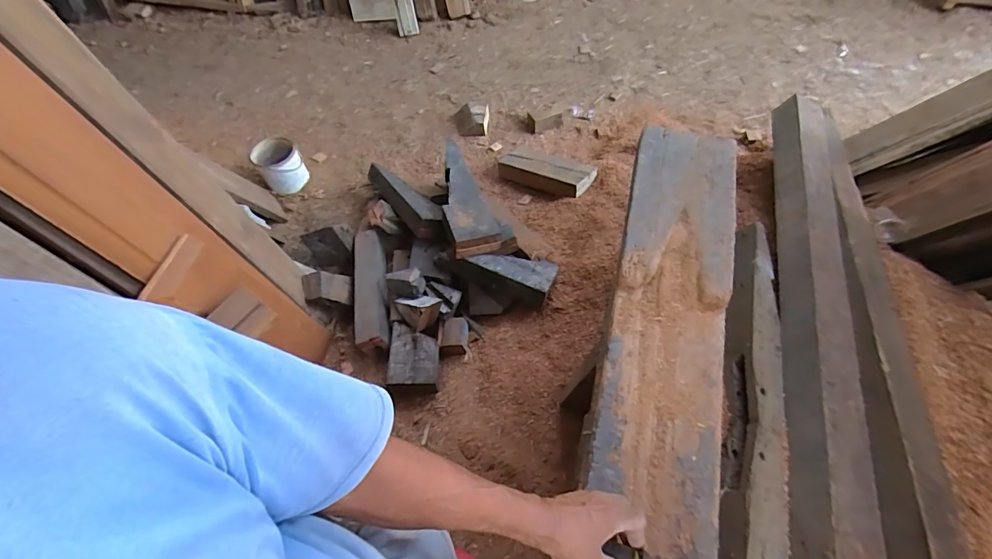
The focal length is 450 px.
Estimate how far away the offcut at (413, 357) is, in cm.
139.6
